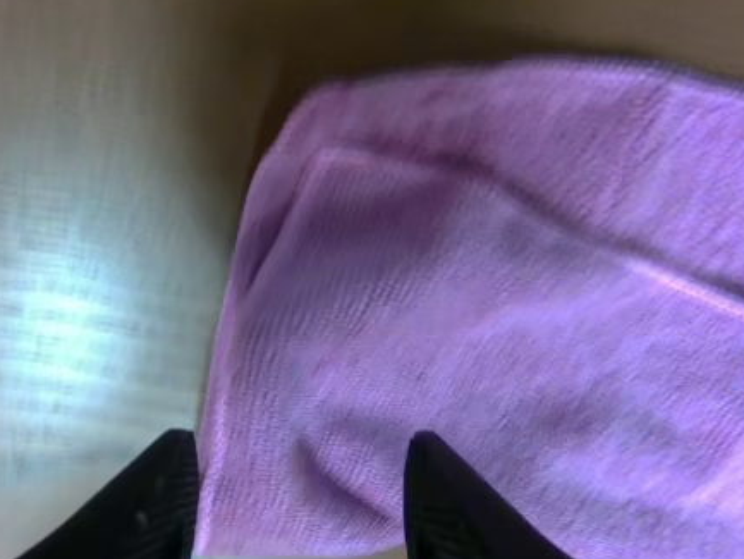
Gripper needs to go left or right to reach the purple cloth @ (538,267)?
Answer: right
how far is the purple cloth in front of gripper along the direction its pointing
No need to be exact.
Answer: about 0.07 meters
